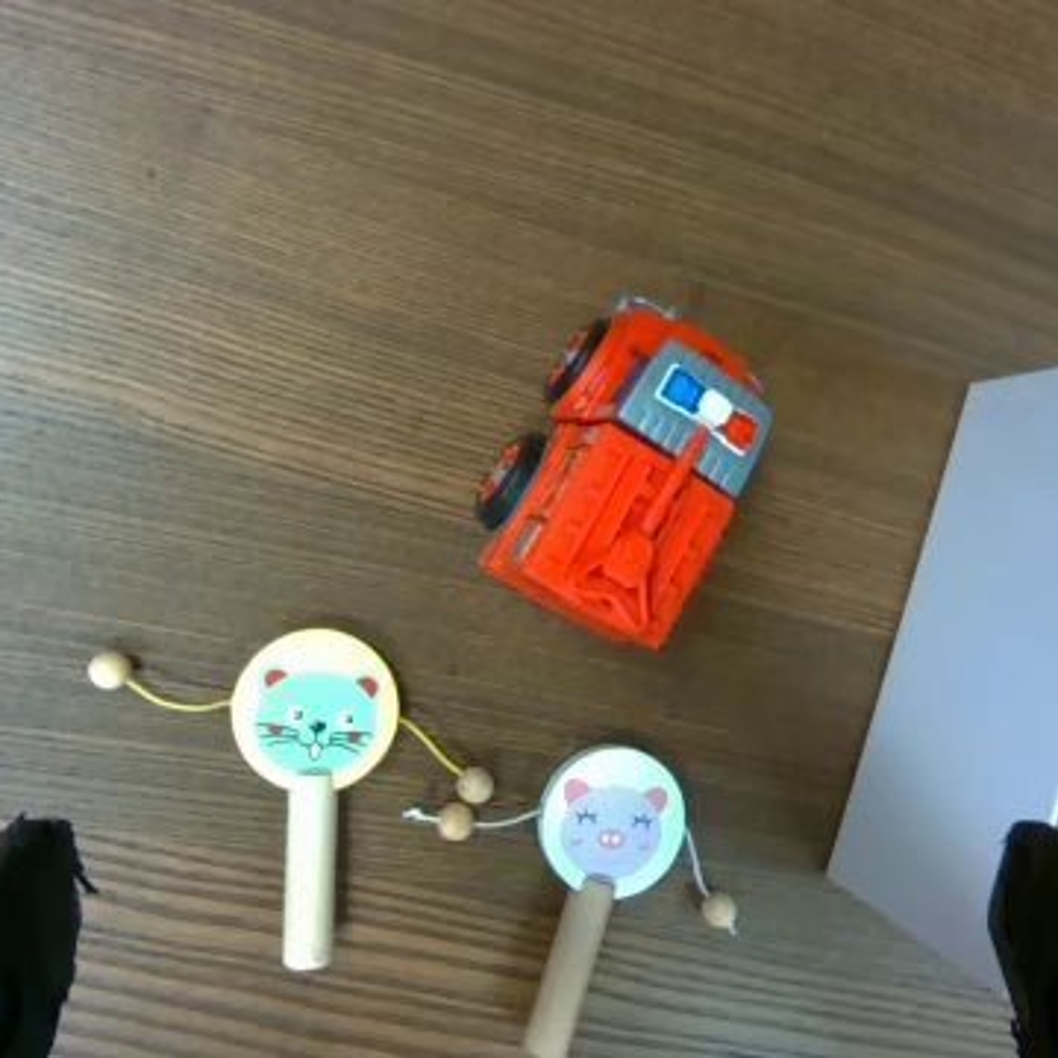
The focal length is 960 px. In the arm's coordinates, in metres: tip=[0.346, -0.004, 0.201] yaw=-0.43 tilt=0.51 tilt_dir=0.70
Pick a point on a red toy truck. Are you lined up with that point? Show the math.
Red toy truck: at (603, 501)
Spot straight below the gripper: (378, 635)
Error right in the picture ≈ 0.053 m
Error up in the picture ≈ 0.042 m
Picture right, in the arm's axes = (cos(yaw), sin(yaw)) = (cos(-0.43), sin(-0.43)) = (0.909, -0.417)
Picture up, in the arm's axes = (-sin(yaw), cos(yaw)) = (0.417, 0.909)
Move = error right × picture right + error up × picture up = 0.053 × (0.909, -0.417) + 0.042 × (0.417, 0.909) = (0.066, 0.016) m
Goal = tip + move = (0.346, -0.004) + (0.066, 0.016) = (0.412, 0.012) m
Distance to move = √(0.066² + 0.016²) = 0.068 m
Lined up (within 0.02 m)? 0.068 ≥ 0.02, so no
